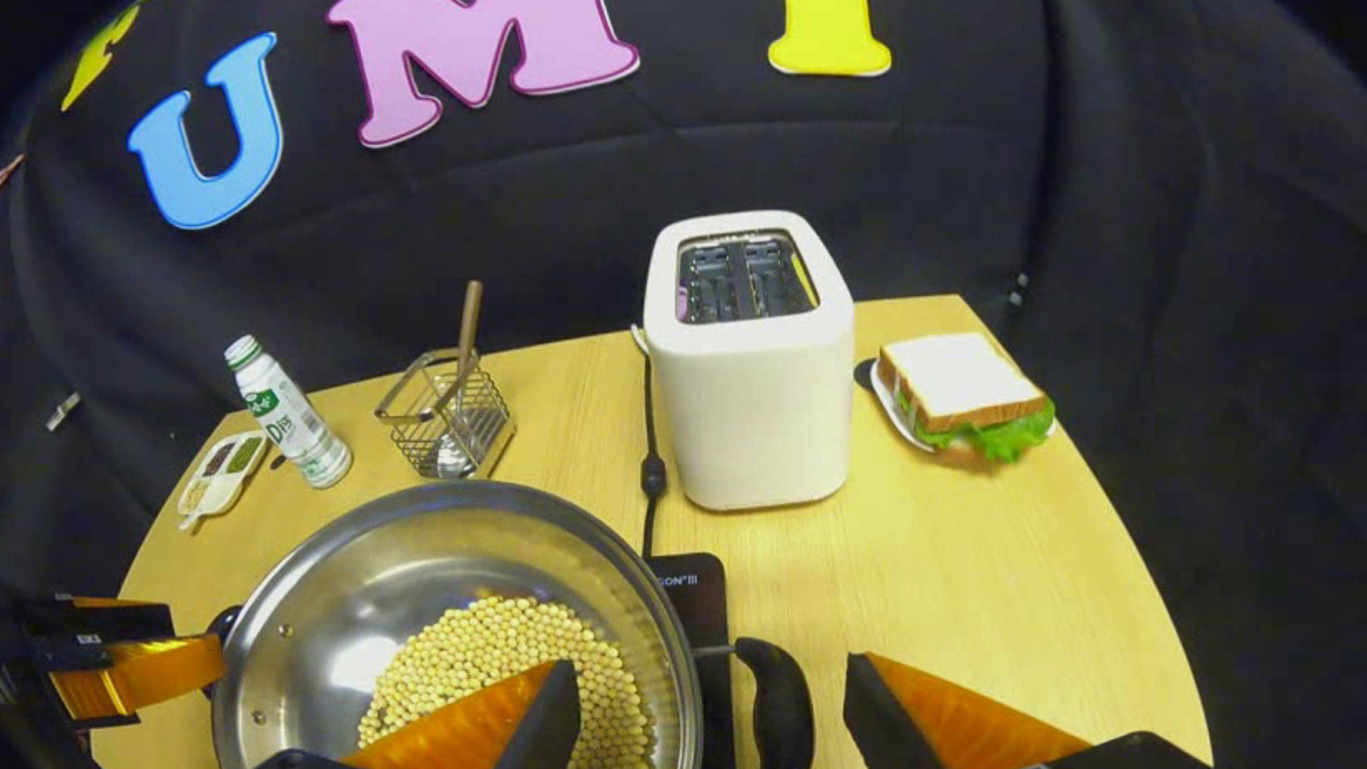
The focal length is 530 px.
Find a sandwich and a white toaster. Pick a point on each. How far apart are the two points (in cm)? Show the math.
Sandwich: at (967, 396), depth ≈ 36.1 cm
White toaster: at (747, 385), depth ≈ 29.7 cm
Gap in the image plane ≈ 16.9 cm
Depth gap = 36.1 - 29.7 = 6.4 cm
Distance = √(gap in the image plane² + depth gap²) = √(16.9² + 6.4²) = 18.1 cm
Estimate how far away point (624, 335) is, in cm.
60.2
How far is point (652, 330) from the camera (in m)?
0.296
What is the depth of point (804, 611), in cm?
31.1
